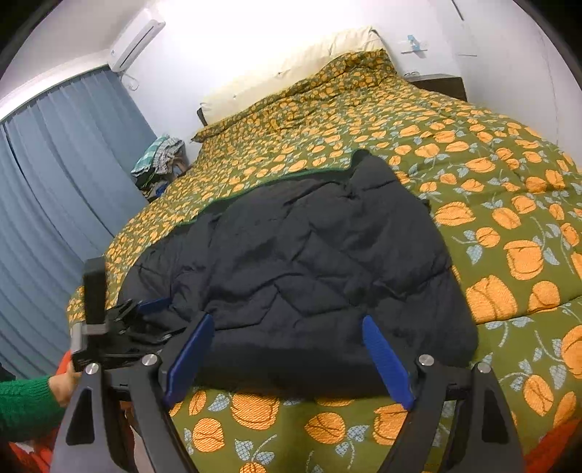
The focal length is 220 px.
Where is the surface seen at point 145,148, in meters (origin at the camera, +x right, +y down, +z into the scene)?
(-1.597, -1.161, 1.969)

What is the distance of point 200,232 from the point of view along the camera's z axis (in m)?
0.304

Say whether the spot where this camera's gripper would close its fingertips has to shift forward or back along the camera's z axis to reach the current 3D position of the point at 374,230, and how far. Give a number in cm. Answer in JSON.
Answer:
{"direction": "forward", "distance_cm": 6.4}

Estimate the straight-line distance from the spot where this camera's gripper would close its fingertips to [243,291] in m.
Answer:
0.089

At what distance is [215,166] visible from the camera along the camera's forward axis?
1.157 m

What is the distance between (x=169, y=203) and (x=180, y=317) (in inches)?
38.79

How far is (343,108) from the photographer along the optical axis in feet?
2.882

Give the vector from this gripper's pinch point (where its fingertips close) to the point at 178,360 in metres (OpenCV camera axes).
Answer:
(-0.042, 0.005, -0.059)

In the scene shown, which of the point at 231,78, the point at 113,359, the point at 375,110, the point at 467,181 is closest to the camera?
the point at 113,359

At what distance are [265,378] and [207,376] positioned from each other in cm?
6.4

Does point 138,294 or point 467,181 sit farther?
point 138,294

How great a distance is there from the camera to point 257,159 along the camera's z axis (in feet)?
2.507

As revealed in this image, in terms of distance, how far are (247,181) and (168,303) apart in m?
0.430

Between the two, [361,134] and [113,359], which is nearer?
[113,359]

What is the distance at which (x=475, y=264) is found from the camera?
14.1 cm

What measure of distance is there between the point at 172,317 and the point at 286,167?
1.457 feet

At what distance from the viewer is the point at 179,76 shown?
4.880ft

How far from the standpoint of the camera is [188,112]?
70.75 inches

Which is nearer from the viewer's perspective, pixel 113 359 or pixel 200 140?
pixel 113 359

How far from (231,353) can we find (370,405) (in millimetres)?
112

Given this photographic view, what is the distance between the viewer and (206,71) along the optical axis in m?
1.429

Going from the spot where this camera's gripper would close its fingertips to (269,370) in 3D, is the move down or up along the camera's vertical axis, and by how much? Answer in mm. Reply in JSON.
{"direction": "down", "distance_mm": 49}

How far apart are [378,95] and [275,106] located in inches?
29.46

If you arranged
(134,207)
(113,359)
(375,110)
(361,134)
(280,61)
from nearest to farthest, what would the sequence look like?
(113,359)
(361,134)
(375,110)
(280,61)
(134,207)

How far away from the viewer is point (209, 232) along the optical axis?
297 mm

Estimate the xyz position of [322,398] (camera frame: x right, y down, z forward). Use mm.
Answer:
(26, 107, 136)

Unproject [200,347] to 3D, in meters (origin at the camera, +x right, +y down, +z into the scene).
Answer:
(-0.039, 0.043, 0.089)
